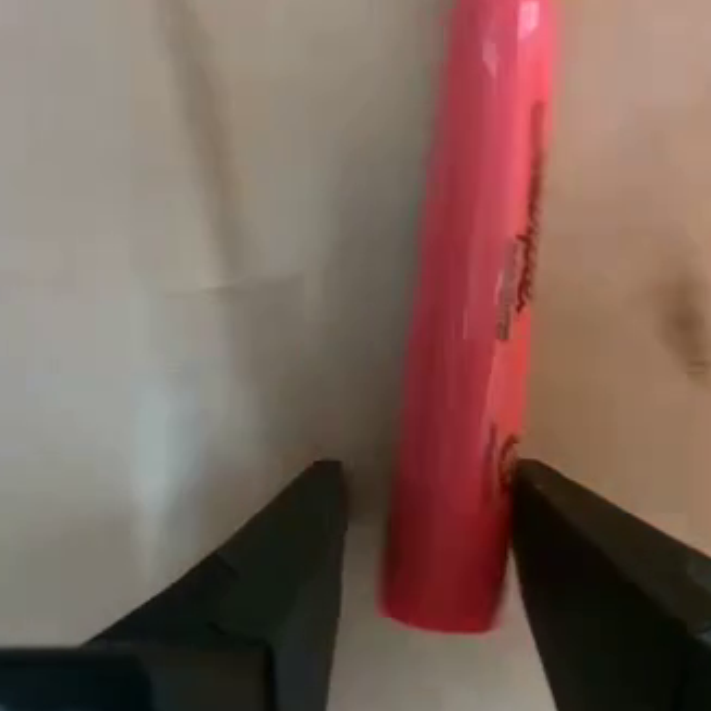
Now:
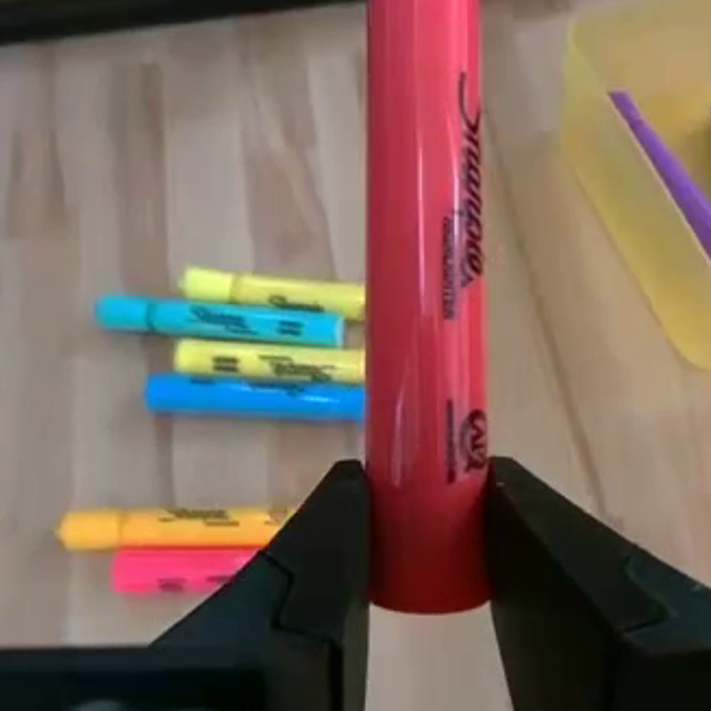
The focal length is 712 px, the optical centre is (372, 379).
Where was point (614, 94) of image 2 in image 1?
out of view
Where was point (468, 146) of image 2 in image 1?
moved
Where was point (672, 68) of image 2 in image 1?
out of view
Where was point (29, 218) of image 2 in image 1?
out of view
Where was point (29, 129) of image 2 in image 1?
out of view
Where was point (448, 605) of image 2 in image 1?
on the gripper
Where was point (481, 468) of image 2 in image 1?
on the gripper
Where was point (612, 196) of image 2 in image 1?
out of view
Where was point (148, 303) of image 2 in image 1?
out of view
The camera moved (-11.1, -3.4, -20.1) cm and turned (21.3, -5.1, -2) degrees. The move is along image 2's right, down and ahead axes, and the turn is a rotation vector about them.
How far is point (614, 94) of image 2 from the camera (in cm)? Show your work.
Same point in image 1: out of view, so can't triangulate
Estimated depth ≈ 38.9 cm
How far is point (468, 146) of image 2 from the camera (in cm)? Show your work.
Same point in image 1: it moved, so can't triangulate
Estimated depth ≈ 10.8 cm
